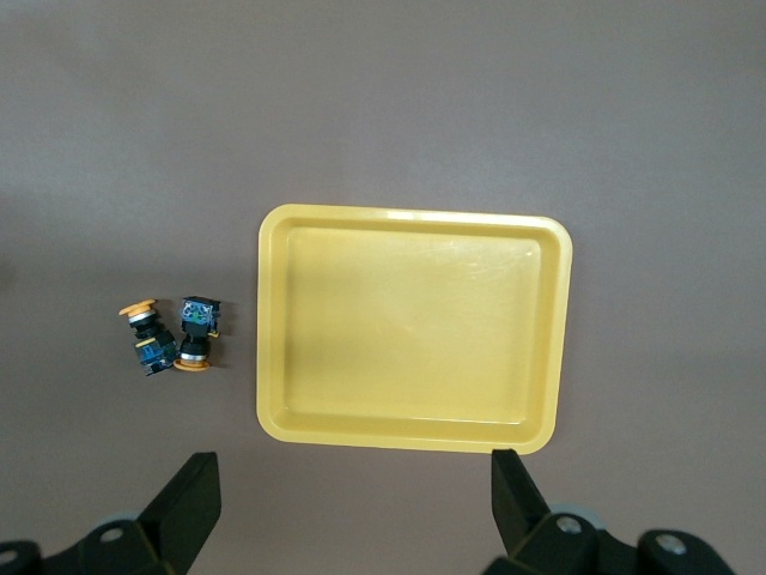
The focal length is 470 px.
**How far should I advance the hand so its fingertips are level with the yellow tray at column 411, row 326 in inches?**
14.3in

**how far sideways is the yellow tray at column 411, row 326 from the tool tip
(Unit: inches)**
Right: 1.7in

